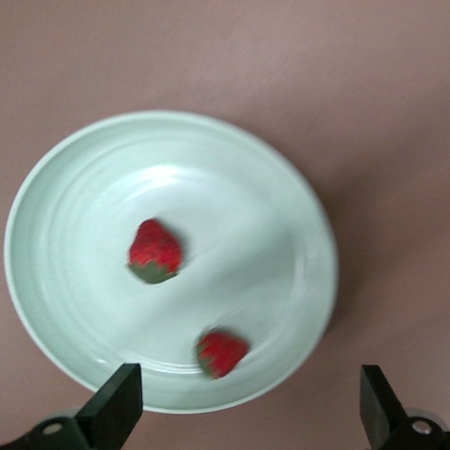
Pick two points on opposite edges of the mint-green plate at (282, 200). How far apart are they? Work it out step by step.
True span ≈ 19.5 cm
Edges: (13, 202), (328, 320)
Span in pixels = sqrt((328 - 13)^2 + (320 - 202)^2) = 336 px
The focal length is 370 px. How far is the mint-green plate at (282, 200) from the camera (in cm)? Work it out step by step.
Distance from the camera = focal length * true span / span in pixels = 370 * 19.5 / 336 = 21.5 cm
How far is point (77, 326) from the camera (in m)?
0.24
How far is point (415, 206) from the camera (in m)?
0.24
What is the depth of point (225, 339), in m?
0.25
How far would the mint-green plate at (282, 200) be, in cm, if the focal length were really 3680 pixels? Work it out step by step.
Distance from the camera = focal length * true span / span in pixels = 3680 * 19.5 / 336 = 213.6 cm
